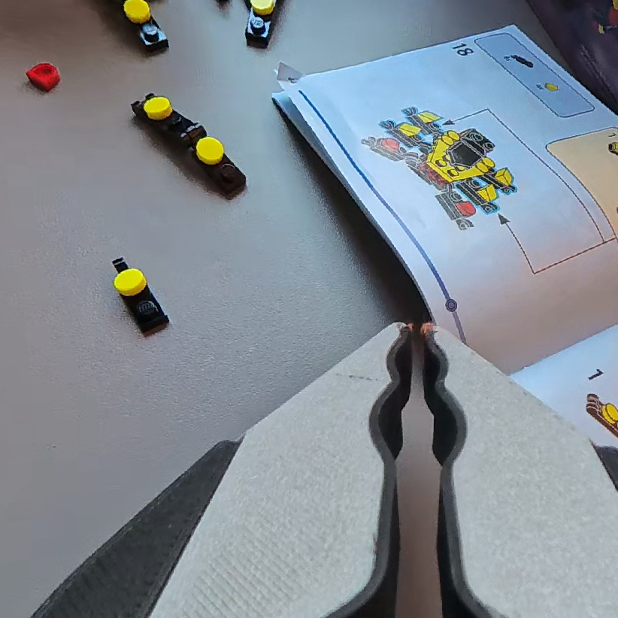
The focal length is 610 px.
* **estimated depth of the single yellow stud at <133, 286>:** 18.2cm
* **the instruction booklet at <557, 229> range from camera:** 17.3cm
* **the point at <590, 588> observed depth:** 6.4cm
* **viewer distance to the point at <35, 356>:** 18.0cm
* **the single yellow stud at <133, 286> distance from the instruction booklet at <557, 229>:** 12.2cm
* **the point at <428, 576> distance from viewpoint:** 14.4cm
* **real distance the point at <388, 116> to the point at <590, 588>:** 17.3cm
